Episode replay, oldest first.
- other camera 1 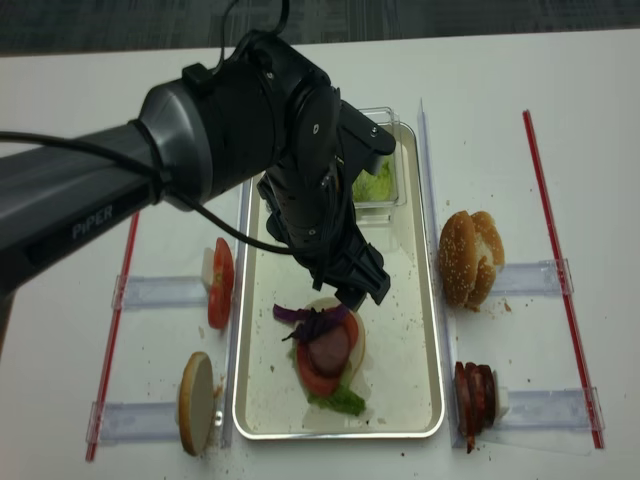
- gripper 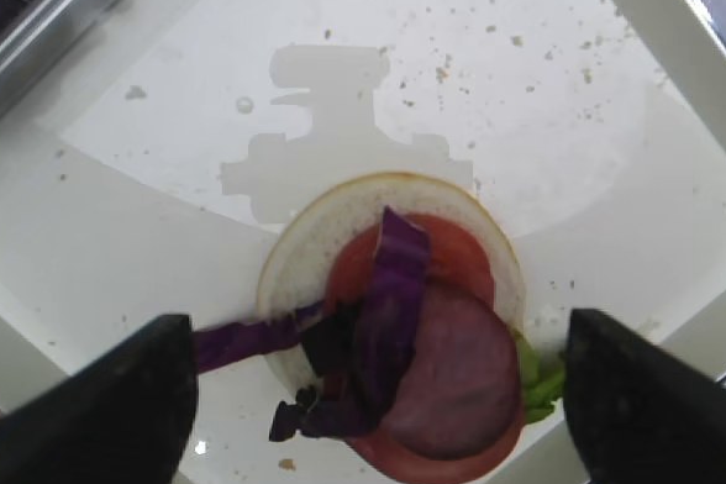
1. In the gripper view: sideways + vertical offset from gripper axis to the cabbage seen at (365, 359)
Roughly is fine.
Left: 0 cm; down: 4 cm
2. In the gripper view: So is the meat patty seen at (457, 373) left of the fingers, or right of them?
Right
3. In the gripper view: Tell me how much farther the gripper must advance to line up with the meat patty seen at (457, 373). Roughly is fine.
Approximately 6 cm
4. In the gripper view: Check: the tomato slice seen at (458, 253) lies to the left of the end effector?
No
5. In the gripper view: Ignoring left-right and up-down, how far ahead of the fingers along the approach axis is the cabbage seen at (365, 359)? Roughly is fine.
Approximately 5 cm
